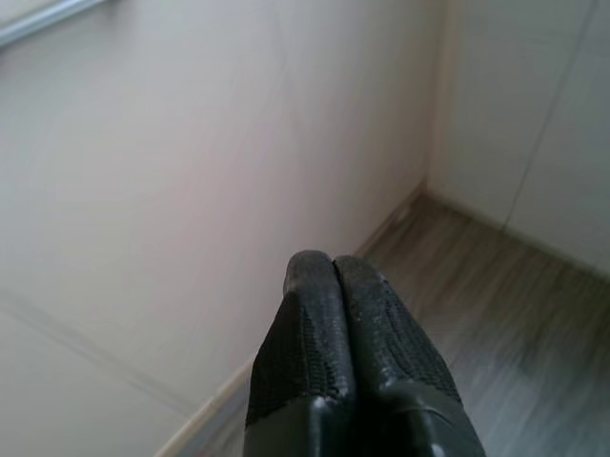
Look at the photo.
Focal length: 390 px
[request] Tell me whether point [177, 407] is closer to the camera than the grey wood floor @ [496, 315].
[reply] yes
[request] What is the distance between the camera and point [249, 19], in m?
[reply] Around 0.407 m.
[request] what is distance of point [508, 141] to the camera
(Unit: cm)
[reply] Approximately 77.7 cm.
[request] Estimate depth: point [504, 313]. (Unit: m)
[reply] Somewhere near 0.817 m.
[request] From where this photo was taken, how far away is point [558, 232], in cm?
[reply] Point [558, 232] sits about 82.9 cm away.
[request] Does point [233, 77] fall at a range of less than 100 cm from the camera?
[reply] yes
